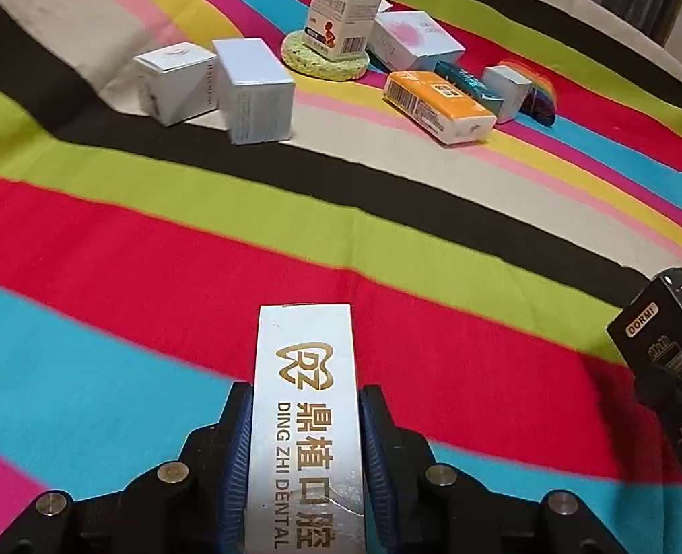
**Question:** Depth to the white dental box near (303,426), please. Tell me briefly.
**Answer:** 105 mm, roughly.

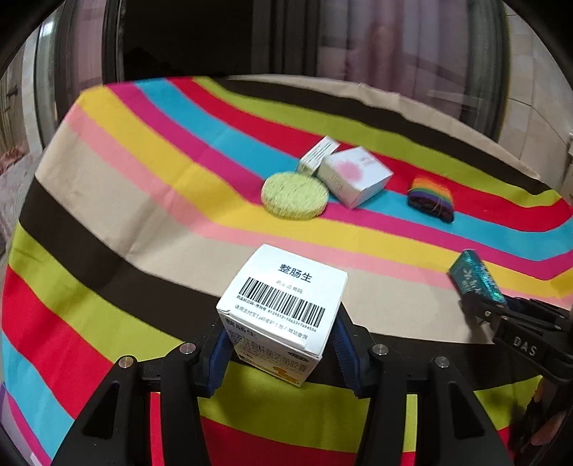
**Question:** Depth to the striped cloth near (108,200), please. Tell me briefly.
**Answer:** 150 mm, roughly.

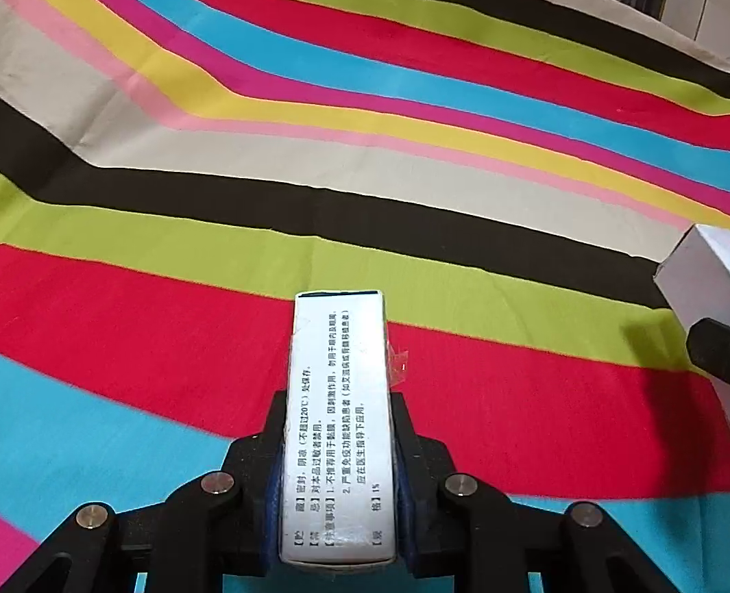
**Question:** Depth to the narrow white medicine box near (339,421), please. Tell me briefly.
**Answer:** 95 mm, roughly.

